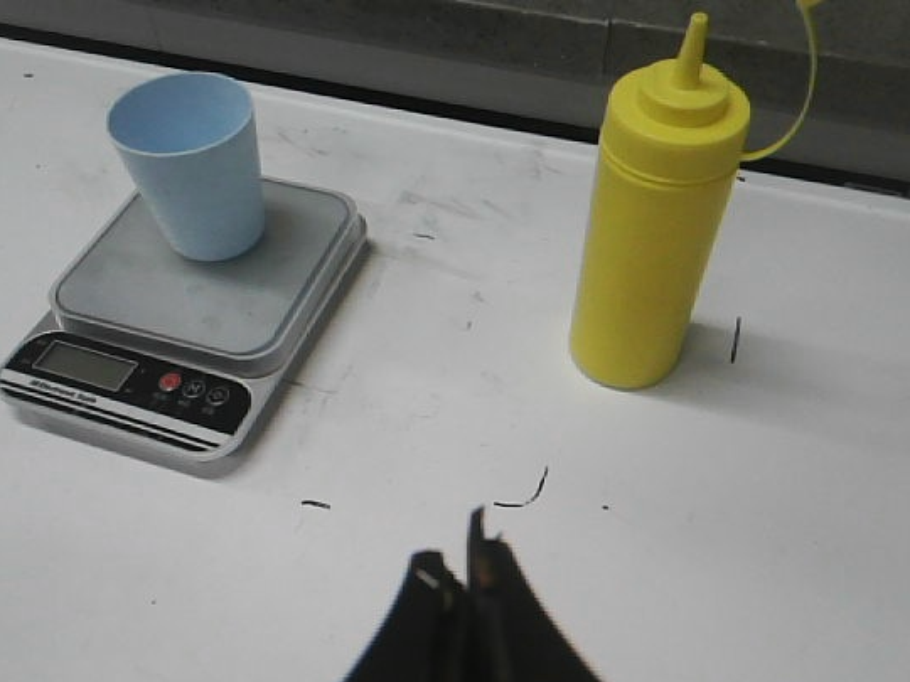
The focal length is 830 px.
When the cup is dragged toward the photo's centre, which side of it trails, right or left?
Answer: left
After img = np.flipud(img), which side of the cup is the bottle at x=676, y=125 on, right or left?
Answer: right
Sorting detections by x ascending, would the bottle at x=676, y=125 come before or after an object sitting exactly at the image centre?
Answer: after
